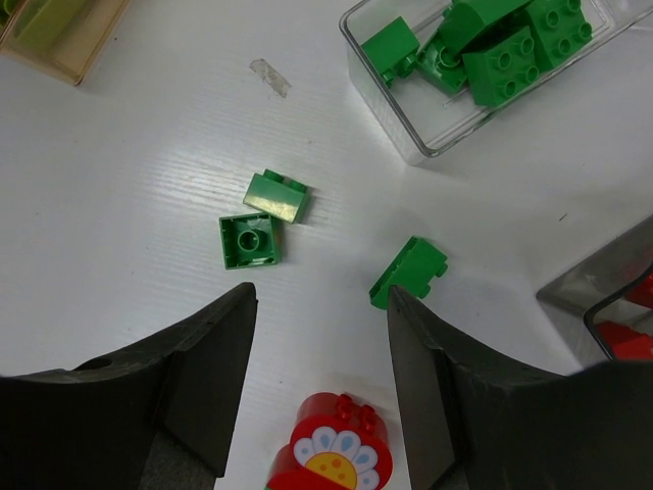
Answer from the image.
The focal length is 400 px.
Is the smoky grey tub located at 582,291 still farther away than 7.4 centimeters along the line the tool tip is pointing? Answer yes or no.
no
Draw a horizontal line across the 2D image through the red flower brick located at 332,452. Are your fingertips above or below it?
above
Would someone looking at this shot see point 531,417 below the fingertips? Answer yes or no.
yes
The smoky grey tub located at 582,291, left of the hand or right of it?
right
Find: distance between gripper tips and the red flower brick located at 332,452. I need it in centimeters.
13.4 centimeters
